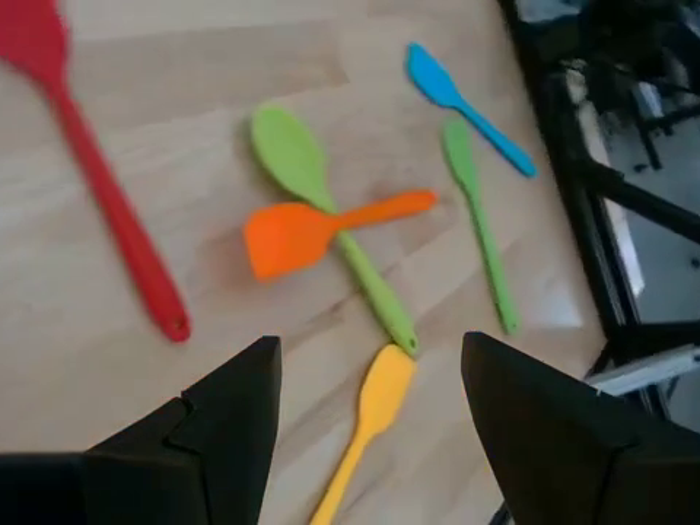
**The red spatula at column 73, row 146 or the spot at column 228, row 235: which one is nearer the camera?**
The red spatula at column 73, row 146

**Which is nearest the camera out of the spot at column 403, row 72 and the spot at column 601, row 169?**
The spot at column 403, row 72

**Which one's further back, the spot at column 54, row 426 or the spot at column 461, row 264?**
The spot at column 461, row 264

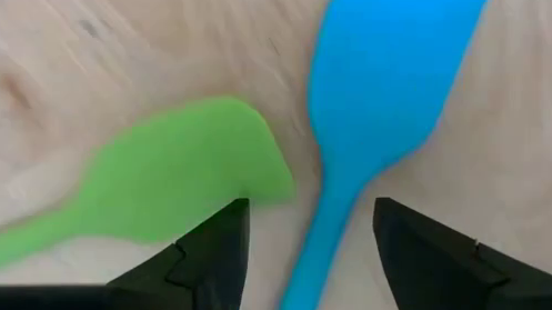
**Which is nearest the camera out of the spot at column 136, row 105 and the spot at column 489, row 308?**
The spot at column 489, row 308

